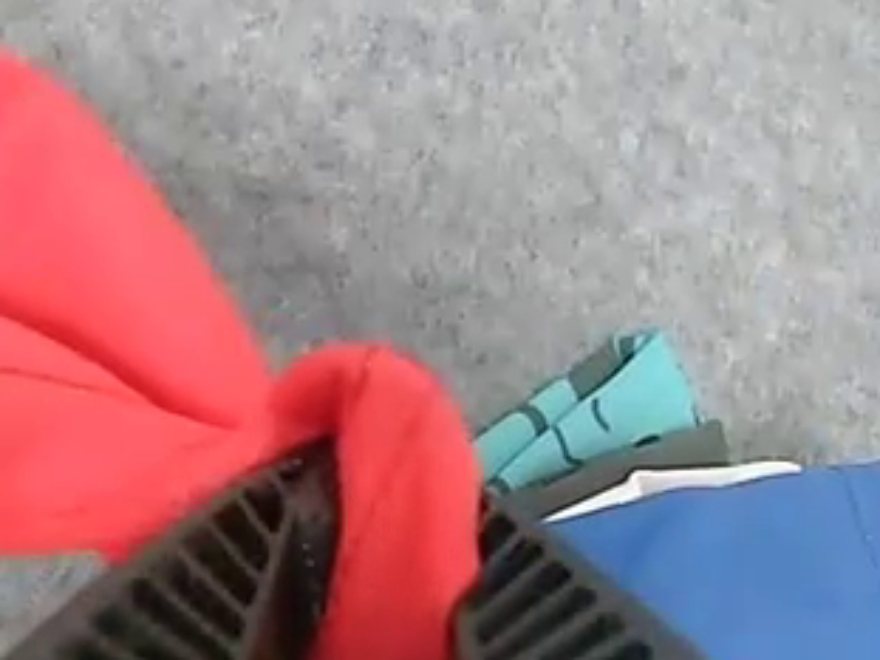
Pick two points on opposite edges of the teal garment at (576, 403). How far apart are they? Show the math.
Physical size: about 2.5 cm
Edges: (566, 374), (596, 457)
Size in the image = sqrt((596 - 566)^2 + (457 - 374)^2) = 88 px
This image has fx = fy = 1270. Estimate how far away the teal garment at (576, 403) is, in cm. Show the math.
Depth = focal length * physical size / size in the image = 1270 * 2.5 / 88 = 36.1 cm
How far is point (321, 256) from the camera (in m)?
0.332
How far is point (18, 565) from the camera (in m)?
0.282
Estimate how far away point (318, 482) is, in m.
0.128
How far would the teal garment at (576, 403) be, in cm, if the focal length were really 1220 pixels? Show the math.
Depth = focal length * physical size / size in the image = 1220 * 2.5 / 88 = 34.7 cm
